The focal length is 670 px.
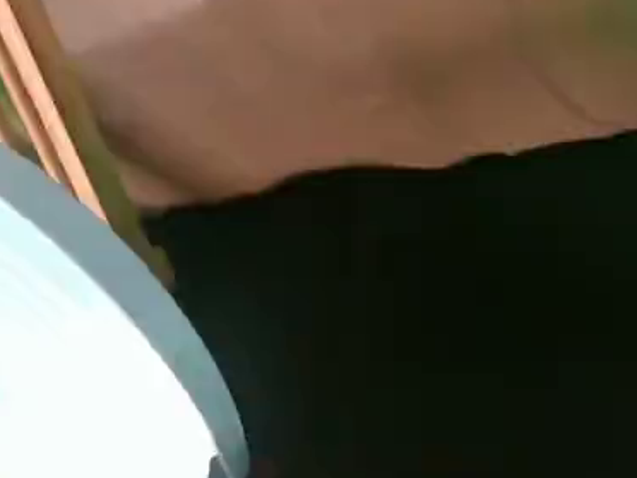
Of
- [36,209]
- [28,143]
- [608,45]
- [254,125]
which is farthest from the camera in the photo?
[254,125]

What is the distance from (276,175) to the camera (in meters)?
0.819

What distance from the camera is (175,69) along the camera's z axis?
61.3cm

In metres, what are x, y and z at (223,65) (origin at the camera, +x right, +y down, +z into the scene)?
(-0.087, -0.157, 0.601)

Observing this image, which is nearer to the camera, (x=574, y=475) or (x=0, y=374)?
(x=0, y=374)

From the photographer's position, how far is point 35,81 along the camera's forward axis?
249mm

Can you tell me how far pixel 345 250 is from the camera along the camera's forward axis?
0.781 metres

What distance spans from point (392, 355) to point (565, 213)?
0.754 ft

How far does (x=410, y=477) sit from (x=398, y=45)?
1.377 ft

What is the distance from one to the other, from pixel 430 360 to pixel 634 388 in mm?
191

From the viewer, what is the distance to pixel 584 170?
0.680 metres

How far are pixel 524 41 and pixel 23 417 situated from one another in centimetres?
48.0

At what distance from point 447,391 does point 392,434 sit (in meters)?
0.074

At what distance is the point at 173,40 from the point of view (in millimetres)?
570

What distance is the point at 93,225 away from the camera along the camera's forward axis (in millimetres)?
126

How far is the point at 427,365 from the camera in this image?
0.697m

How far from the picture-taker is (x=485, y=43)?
1.791 feet

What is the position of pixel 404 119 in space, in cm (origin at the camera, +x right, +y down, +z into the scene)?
(8.5, -11.9, 66.8)

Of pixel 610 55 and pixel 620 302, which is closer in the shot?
pixel 610 55

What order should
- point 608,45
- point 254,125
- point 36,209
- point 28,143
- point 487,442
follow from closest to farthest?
1. point 36,209
2. point 28,143
3. point 608,45
4. point 487,442
5. point 254,125

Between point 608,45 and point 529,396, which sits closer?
point 608,45

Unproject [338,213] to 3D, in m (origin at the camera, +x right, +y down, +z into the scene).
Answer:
(0.023, -0.030, 0.799)

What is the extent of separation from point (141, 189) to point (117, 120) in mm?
187
